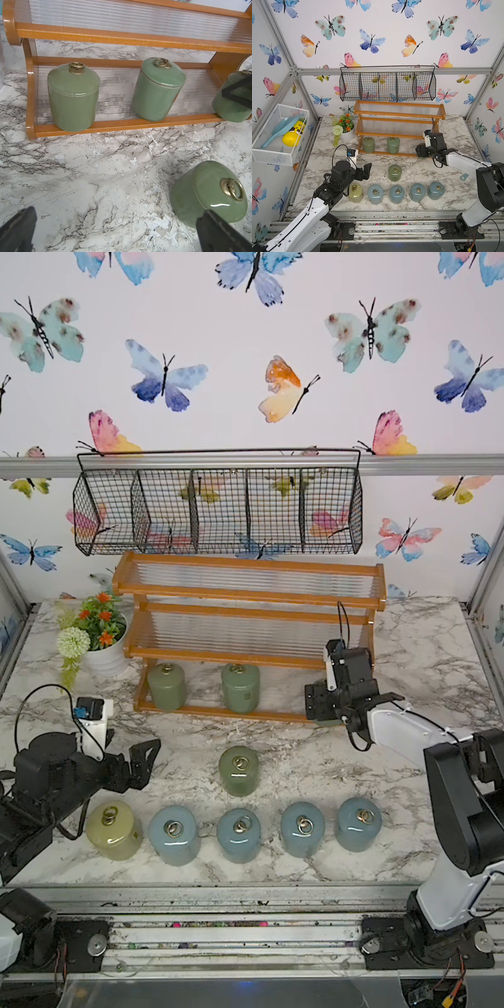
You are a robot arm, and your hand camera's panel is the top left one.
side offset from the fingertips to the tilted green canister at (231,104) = 23.1 centimeters to the right
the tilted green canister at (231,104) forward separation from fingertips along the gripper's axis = 25.4 centimeters
